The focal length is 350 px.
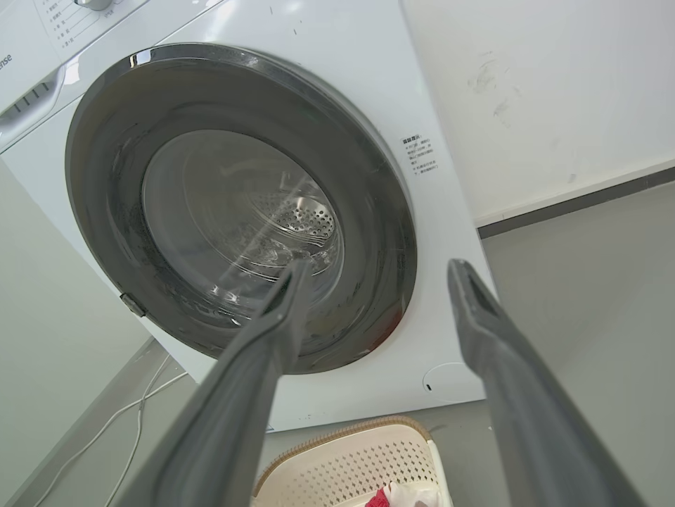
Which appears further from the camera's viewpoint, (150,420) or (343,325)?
(150,420)

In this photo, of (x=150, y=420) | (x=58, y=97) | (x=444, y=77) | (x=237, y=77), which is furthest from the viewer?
(x=150, y=420)

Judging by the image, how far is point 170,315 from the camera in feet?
1.973

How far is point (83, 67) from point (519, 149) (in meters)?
0.945

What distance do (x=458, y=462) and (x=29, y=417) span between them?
1.215 metres

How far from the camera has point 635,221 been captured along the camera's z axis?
32.25 inches

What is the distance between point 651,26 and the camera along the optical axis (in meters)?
0.708

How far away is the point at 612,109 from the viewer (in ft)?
2.670

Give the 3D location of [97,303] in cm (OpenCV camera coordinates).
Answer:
(-86.8, 18.0, 133.6)

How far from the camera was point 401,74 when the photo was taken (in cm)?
36.4

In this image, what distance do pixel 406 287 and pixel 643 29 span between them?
0.889 m

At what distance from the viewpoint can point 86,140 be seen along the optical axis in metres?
0.447

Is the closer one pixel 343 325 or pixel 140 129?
pixel 140 129

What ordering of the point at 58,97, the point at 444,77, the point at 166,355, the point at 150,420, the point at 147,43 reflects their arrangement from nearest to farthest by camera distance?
1. the point at 147,43
2. the point at 58,97
3. the point at 444,77
4. the point at 150,420
5. the point at 166,355

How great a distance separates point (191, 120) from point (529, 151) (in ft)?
2.848

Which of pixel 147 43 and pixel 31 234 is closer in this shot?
pixel 147 43

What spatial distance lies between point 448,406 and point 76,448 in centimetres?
119.7

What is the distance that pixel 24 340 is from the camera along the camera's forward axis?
1108mm

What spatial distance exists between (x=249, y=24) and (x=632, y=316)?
810 millimetres

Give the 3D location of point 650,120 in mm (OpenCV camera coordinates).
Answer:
(809, -346, 805)

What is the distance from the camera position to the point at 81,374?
1.221 metres

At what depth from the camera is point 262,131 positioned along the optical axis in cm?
39.7

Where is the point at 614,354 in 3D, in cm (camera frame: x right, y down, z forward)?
(50.9, 18.7, 58.8)
